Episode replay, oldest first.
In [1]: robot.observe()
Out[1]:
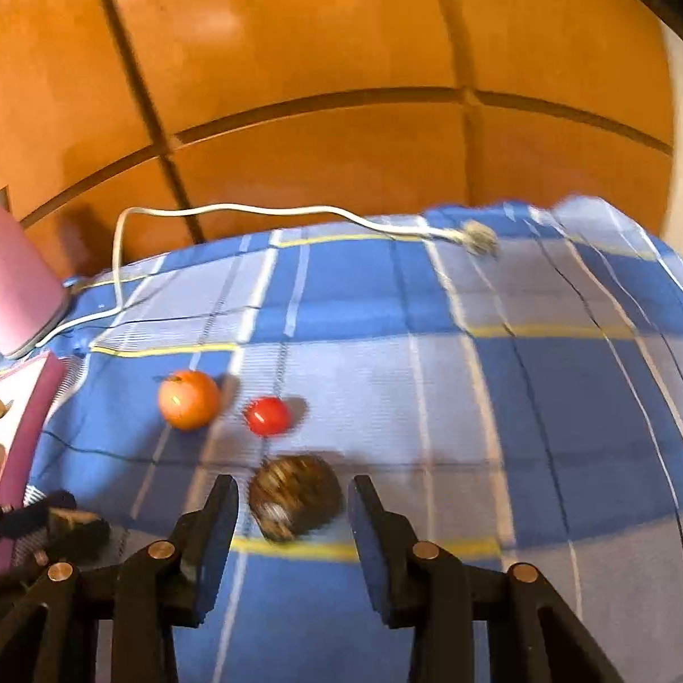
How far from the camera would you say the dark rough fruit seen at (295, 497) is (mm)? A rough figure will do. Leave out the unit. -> 157
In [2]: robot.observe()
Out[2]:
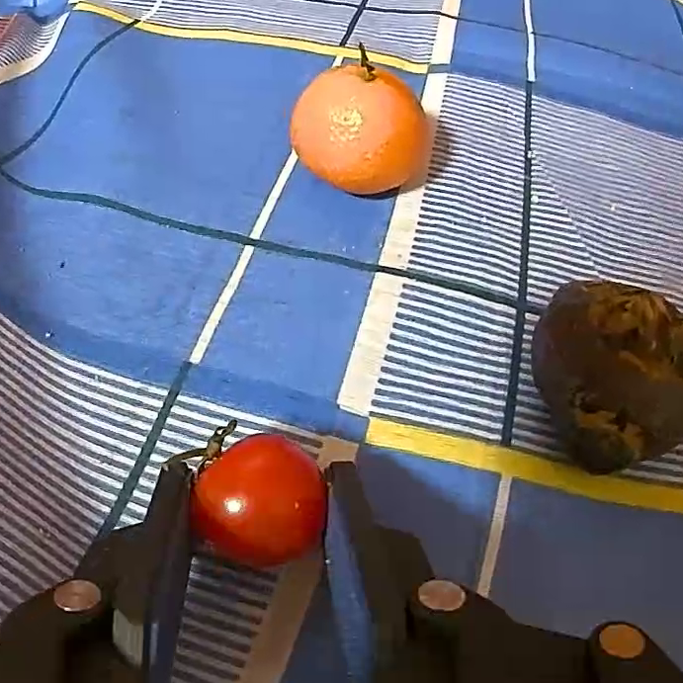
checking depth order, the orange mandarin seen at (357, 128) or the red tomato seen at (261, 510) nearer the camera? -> red tomato
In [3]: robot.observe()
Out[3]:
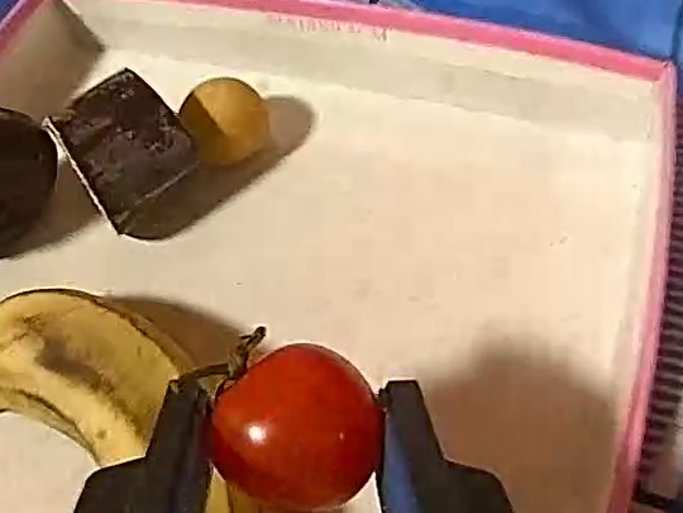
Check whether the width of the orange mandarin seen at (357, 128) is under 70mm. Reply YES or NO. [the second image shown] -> YES
